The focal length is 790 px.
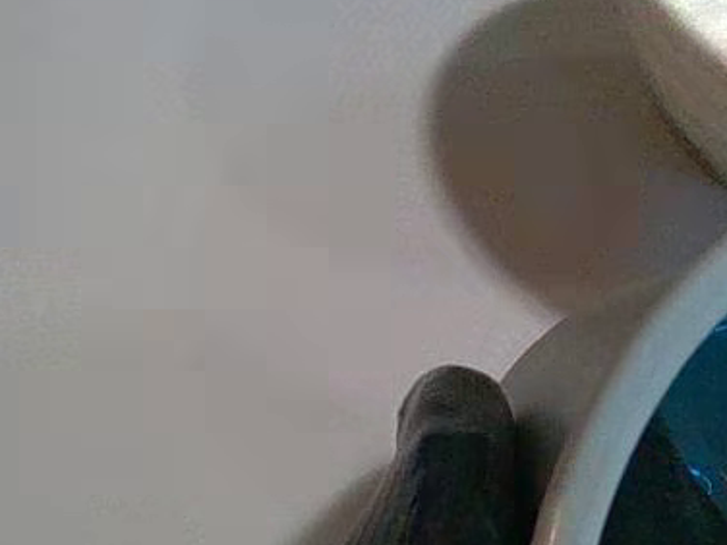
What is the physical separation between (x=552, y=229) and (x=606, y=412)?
143 millimetres

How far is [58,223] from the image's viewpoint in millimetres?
194

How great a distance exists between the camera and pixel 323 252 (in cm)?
19.2

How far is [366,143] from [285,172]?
0.02 metres

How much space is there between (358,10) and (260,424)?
13.8cm

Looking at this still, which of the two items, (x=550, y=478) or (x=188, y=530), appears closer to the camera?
(x=550, y=478)

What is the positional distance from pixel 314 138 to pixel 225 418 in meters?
0.08

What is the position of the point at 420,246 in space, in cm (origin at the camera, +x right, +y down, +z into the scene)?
(1.4, -0.6, 19.5)

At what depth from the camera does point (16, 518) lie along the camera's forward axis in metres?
0.15

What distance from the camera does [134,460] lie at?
16.1 cm

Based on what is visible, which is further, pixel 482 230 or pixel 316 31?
pixel 316 31

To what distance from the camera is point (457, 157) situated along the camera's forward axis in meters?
0.21

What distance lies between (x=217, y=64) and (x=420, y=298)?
9.3 cm

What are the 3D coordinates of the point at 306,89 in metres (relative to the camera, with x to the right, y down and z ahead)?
(-0.015, -0.050, 0.225)

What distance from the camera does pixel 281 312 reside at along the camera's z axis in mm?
181

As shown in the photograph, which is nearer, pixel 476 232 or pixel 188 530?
pixel 188 530

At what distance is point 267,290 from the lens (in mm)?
185

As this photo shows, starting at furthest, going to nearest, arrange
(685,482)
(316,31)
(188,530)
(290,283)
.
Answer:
1. (316,31)
2. (290,283)
3. (188,530)
4. (685,482)

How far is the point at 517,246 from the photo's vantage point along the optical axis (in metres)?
0.20

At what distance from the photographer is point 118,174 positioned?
20.4 centimetres

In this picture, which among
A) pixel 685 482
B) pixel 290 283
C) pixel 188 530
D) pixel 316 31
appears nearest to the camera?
pixel 685 482

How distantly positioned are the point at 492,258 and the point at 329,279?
41mm

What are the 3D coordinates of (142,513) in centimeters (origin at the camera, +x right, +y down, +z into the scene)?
(-4.3, 4.7, 15.5)
